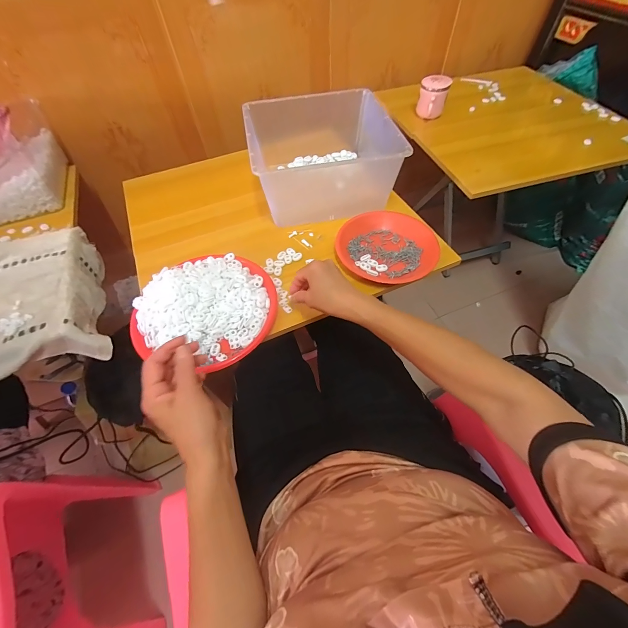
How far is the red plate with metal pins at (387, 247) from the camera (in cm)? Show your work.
Endpoints: (335, 247), (440, 247)
Actual span ~ 21.1 cm
Span in pixels = 440 - 335 = 105 px
Focal length ~ 300 px
Depth = focal length * actual span / span in pixels = 300 * 21.1 / 105 = 60.3 cm
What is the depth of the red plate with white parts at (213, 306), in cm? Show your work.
Endpoints: (131, 313), (277, 313)
Actual span ~ 25.5 cm
Span in pixels = 277 - 131 = 146 px
Depth = focal length * actual span / span in pixels = 300 * 25.5 / 146 = 52.4 cm
